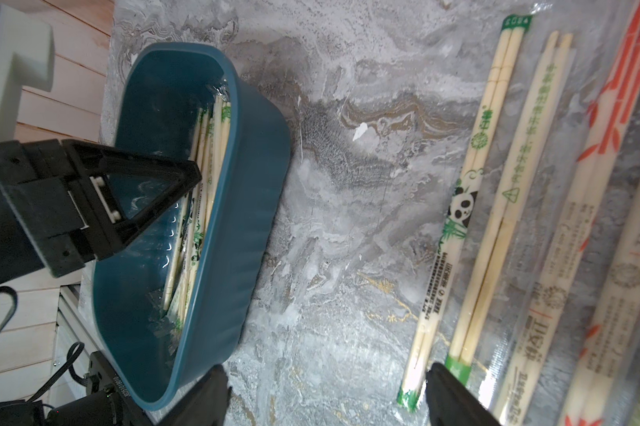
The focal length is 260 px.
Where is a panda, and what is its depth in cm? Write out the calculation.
Pixel: (462, 202)
Opposite edges: (457, 221), (465, 192)
Size in pixels = √((465 − 457)² + (221 − 192)²) = 30 px
True size ≈ 1.5 cm
Depth = focal length × true size / size in pixels = 260 × 1.5 / 30 = 13.0 cm
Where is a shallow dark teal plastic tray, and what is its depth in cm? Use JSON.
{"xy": [176, 72], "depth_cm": 22.2}
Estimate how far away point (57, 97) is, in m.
0.442
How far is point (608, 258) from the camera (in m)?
0.112
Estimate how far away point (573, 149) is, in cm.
11.8
